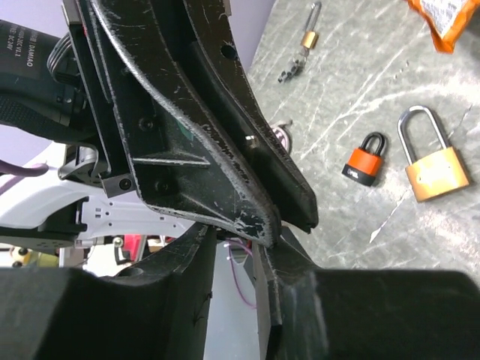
left/right distance from the fingertips to the orange padlock at 364,164
(Unit: cm) Roughly is fine. Just the number. Use signs: + is right.
=> +17
The brass padlock at 437,174 — how far ahead of the fingertips along the approach axis? (Unit: cm) Roughly is fine. Just the number.
=> 13
What is the remaining forward travel for the fingers to reach the orange packet? (Unit: cm) Roughly is fine. Just the number.
=> 22
Would moving the gripper 37 centimeters in its pointing direction leave it still before the orange padlock at 364,164? (Y/N)
=> N
